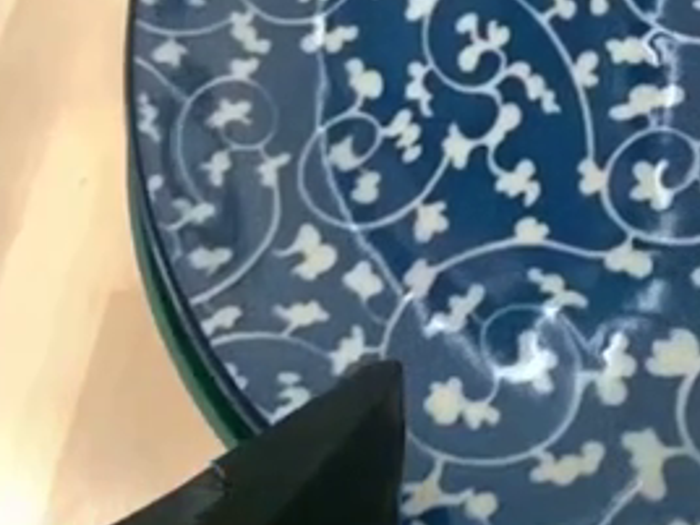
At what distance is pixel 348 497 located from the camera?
0.08m

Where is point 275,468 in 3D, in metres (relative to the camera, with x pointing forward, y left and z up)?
(0.077, 0.006, -0.018)

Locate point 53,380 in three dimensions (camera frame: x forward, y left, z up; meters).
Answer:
(0.204, 0.064, -0.026)

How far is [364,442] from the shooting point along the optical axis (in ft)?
0.28

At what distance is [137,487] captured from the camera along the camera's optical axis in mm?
180

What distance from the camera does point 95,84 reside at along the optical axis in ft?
0.78

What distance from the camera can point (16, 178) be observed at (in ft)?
0.78

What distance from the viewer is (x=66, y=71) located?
0.807 ft

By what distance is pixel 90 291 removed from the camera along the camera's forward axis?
20.9 cm

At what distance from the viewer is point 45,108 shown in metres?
0.24

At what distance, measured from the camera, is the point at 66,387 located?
201 millimetres

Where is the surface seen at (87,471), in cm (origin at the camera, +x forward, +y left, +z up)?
(18.8, 5.3, -4.3)
